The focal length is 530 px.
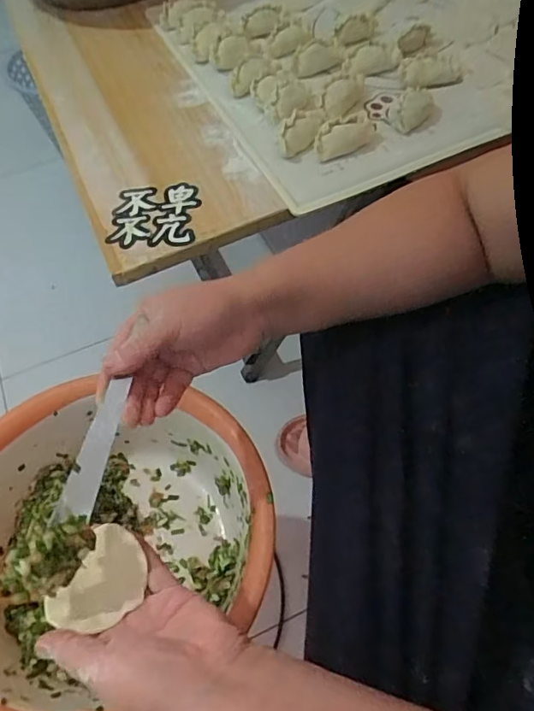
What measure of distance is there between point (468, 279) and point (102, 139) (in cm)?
36.3

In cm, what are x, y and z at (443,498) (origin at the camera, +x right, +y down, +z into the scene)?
(12.3, 10.0, 36.5)

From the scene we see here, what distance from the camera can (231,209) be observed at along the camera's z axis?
1.473 feet

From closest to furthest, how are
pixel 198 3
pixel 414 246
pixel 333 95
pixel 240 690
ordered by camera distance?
pixel 240 690
pixel 414 246
pixel 333 95
pixel 198 3

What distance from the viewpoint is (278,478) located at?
863 millimetres

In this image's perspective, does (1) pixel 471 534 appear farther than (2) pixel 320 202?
No

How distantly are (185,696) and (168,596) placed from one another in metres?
0.072

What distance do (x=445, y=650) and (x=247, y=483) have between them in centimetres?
19.7

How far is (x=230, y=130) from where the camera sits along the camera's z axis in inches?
19.91

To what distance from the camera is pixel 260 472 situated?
453 mm

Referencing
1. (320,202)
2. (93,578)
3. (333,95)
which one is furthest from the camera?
(333,95)

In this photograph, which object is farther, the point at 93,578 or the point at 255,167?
the point at 255,167

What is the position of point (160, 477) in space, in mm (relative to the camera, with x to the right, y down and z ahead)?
(-115, 132, 569)

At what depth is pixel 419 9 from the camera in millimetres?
600

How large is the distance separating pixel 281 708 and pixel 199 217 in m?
0.356

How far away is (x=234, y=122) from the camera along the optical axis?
1.675ft

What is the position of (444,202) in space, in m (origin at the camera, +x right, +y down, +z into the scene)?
(0.132, -0.114, 0.392)

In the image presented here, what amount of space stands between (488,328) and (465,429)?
0.082 meters

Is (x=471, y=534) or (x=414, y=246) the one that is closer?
(x=471, y=534)

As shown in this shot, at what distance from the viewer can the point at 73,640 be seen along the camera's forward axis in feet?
0.983

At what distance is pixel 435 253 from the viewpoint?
403 millimetres

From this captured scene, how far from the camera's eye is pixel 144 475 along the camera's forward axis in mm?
570

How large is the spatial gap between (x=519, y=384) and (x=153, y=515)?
37.0cm
